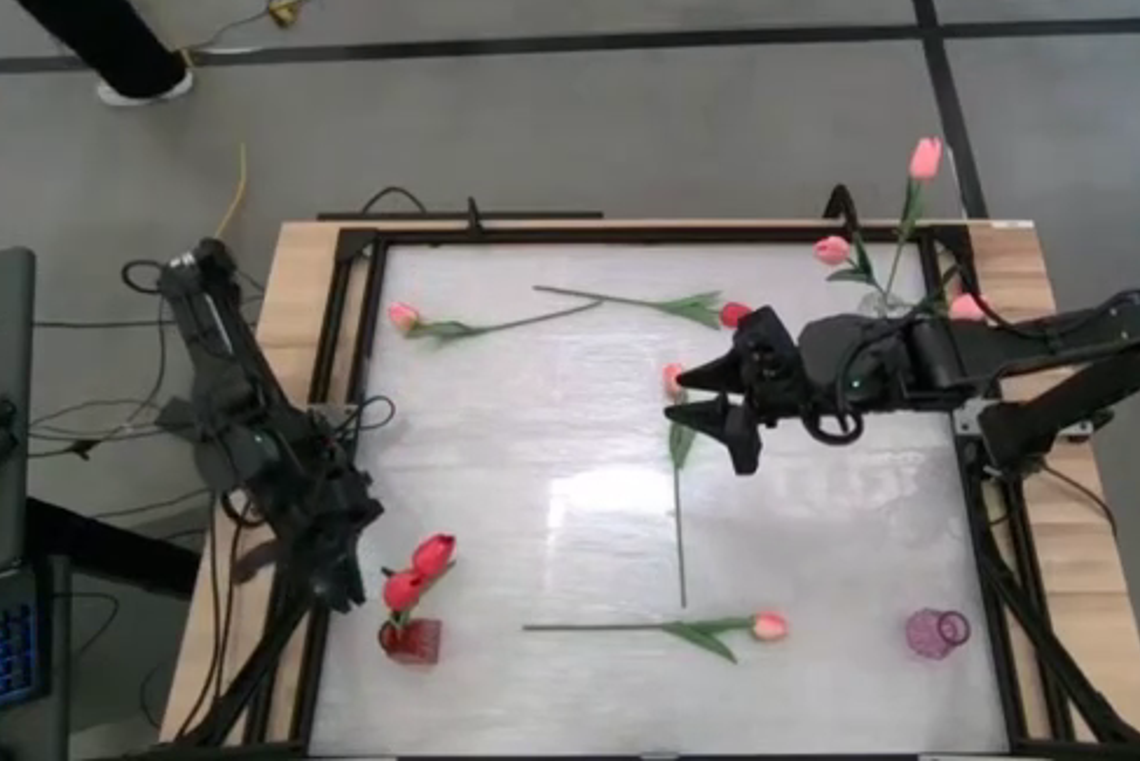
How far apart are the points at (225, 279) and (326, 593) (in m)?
0.426
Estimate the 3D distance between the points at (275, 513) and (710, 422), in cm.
45.8
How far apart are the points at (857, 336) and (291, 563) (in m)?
0.589
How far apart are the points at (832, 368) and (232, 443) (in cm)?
55.6
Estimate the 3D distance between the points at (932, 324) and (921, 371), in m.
0.043
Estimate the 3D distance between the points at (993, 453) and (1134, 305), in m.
0.311
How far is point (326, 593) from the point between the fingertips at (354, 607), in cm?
3.5
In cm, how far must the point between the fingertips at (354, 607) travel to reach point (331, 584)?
4.1
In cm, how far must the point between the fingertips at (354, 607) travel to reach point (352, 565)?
4.3
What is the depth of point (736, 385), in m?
0.761
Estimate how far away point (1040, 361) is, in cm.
63.8
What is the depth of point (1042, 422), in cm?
85.0
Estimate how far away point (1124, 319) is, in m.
0.640
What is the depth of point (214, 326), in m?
0.832
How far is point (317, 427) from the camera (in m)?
0.925
